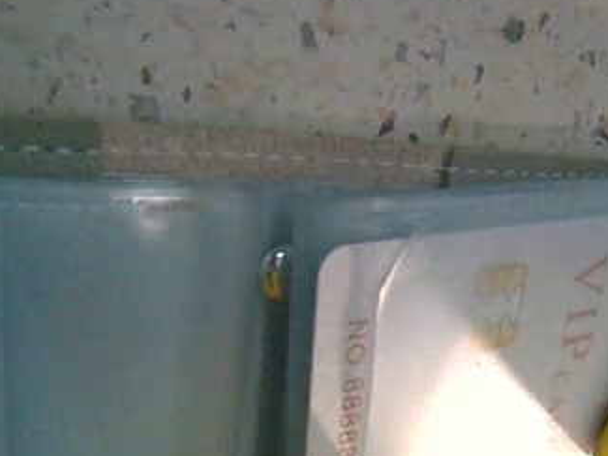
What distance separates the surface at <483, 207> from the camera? I'd say 9.1cm.
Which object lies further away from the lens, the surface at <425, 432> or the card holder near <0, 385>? The surface at <425, 432>, by depth.
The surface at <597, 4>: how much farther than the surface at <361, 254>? It's 2.3cm deeper.
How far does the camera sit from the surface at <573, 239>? It's 9.9cm away.
